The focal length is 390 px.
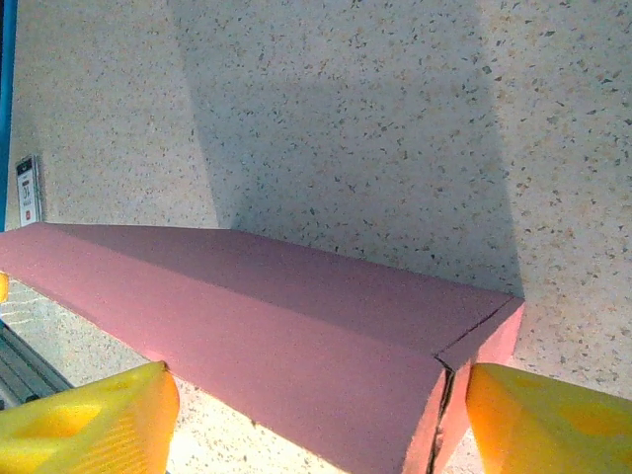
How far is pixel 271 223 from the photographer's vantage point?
268mm

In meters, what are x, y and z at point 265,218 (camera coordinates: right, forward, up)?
(-0.037, 0.271, 0.016)

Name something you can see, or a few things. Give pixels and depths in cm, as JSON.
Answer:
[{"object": "box", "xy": [247, 336], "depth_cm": 9.5}]

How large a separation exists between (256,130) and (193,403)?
0.742 ft

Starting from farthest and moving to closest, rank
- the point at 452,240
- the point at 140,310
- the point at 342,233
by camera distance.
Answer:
1. the point at 342,233
2. the point at 452,240
3. the point at 140,310

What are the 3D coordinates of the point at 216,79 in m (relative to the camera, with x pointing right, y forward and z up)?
(-0.077, 0.296, 0.124)

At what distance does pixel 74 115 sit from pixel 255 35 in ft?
0.895

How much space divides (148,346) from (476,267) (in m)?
0.157

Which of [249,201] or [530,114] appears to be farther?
[249,201]

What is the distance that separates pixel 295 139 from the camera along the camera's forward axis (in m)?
0.254

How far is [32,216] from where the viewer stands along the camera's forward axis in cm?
46.8

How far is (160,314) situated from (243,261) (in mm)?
60

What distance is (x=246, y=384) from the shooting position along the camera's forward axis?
3.20 inches

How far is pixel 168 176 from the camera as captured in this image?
0.332 meters

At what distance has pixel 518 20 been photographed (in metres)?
0.180

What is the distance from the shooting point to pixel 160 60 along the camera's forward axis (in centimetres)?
33.5

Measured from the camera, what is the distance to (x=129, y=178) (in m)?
0.365

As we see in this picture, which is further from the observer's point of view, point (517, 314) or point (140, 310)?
point (517, 314)
